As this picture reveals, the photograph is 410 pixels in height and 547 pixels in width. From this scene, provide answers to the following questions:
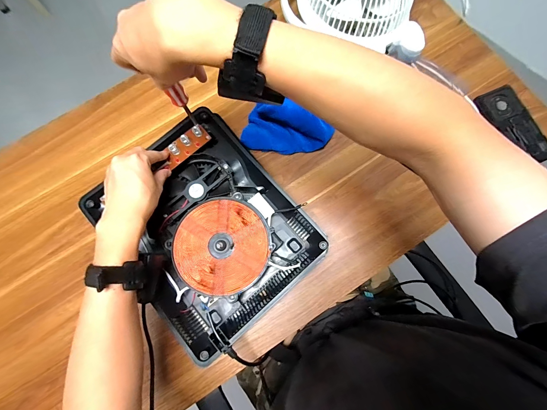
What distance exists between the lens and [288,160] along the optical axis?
1.698 feet

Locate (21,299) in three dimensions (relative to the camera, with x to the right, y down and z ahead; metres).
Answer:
(-0.433, 0.164, 0.486)

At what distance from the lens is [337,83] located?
21.4cm

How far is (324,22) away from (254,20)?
0.368 m

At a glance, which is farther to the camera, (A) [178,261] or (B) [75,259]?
(B) [75,259]

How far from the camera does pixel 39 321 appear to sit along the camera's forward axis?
477mm

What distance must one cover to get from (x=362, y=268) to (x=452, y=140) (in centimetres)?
30.0

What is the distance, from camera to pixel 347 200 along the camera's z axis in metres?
0.497

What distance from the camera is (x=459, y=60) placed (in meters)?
0.564

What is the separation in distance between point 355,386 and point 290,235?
0.243m

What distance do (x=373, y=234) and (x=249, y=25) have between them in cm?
39.0

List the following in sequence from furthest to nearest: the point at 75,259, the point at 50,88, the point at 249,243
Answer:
1. the point at 50,88
2. the point at 75,259
3. the point at 249,243

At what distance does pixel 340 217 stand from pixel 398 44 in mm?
364

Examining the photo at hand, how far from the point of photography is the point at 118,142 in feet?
1.802

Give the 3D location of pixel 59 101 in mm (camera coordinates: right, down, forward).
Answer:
(-1516, -733, 2022)

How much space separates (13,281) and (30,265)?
0.118 ft

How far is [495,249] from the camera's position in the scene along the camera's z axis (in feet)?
0.665

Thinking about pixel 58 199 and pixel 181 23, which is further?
pixel 58 199

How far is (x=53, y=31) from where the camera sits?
1.820m

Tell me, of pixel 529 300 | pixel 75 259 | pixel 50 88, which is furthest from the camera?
pixel 50 88

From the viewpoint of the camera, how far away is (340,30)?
0.495m

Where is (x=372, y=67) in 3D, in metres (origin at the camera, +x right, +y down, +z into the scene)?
(0.079, -0.108, 0.208)

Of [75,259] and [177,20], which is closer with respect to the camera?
[177,20]
